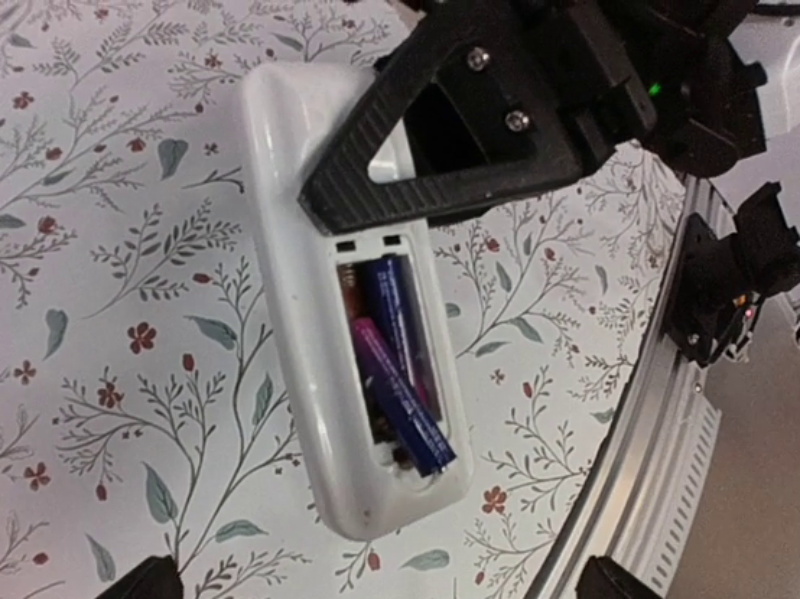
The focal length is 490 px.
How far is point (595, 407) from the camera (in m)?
0.343
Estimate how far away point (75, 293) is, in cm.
23.6
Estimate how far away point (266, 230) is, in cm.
11.6
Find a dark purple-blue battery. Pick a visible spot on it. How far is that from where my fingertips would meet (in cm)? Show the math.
Where the fingertips would meet: pixel (378, 594), depth ~ 9.3 cm
Dark purple-blue battery: pixel (415, 426), depth ~ 11.9 cm
Ahead = object depth - fingertip depth = 11.9 - 9.3 = 2.6 cm
Right of the fingertips ~ 0.9 cm
Down from the fingertips ~ -3.1 cm
Straight-line distance = sqrt(ahead**2 + right**2 + down**2) = sqrt(2.6**2 + 0.9**2 + (-3.1)**2) = 4.1 cm
